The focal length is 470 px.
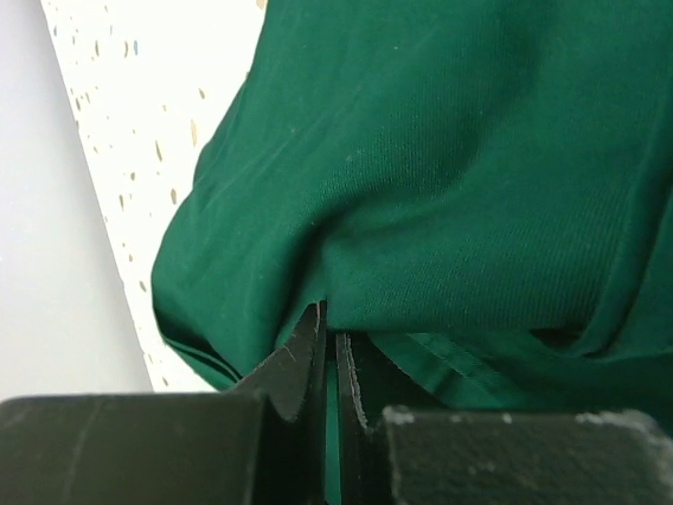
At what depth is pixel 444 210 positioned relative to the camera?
0.352ft

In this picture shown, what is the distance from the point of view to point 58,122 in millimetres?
590

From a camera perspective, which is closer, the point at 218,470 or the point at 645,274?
the point at 218,470

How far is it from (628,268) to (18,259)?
2.092ft

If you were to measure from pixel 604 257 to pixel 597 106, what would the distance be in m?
0.03

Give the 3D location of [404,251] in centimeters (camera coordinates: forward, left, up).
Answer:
(11.0, -1.6, 0.0)

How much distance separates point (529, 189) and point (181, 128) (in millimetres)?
350

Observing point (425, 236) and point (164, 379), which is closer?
point (425, 236)

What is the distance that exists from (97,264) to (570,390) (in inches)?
24.46

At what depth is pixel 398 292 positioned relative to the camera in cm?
10.9

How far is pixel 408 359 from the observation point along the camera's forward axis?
134mm

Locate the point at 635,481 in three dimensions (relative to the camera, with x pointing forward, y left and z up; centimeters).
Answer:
(3.0, -2.0, -1.5)

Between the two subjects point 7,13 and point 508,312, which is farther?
point 7,13

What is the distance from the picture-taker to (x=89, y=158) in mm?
578

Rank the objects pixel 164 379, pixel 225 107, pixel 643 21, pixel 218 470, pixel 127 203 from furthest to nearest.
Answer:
pixel 164 379
pixel 127 203
pixel 225 107
pixel 643 21
pixel 218 470

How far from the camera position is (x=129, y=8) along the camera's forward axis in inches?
15.93

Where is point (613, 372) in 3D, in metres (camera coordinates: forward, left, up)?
(0.112, -0.067, -0.029)

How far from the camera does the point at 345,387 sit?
0.271 ft

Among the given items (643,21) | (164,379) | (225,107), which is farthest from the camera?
(164,379)

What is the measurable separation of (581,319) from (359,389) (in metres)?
0.06

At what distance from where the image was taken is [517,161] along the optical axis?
9.9 centimetres

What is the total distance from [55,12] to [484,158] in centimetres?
61.9

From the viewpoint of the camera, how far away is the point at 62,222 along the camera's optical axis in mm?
588
